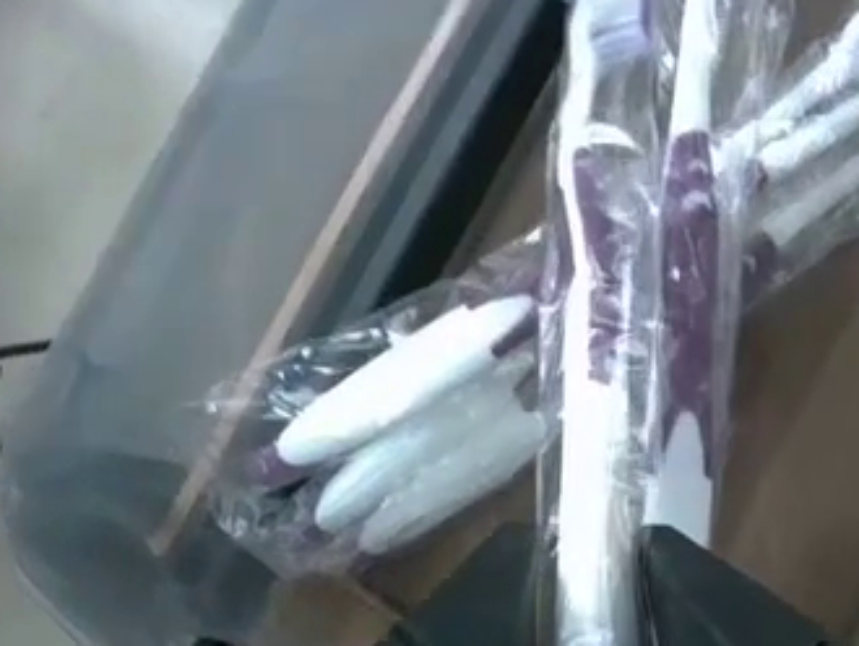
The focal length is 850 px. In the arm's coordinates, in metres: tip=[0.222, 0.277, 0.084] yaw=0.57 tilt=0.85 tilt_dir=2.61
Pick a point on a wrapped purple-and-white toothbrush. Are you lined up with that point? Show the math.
Wrapped purple-and-white toothbrush: at (597, 399)
Spot straight below the gripper: (596, 576)
Offset right in the image ≈ 0.004 m
Offset up in the image ≈ 0.021 m
Image right, in the arm's axes = (cos(yaw), sin(yaw)) = (cos(0.57), sin(0.57)) = (0.842, 0.540)
Image up, in the arm's axes = (-sin(yaw), cos(yaw)) = (-0.540, 0.842)
Move = offset right · image right + offset up · image up = 0.004 · (0.842, 0.540) + 0.021 · (-0.540, 0.842) = (-0.008, 0.020) m
Goal = tip + move = (0.222, 0.277) + (-0.008, 0.020) = (0.214, 0.297) m
Length of the move = √((-0.008)² + 0.020²) = 0.022 m
Lined up (within 0.02 m)? 0.022 ≥ 0.02, so no
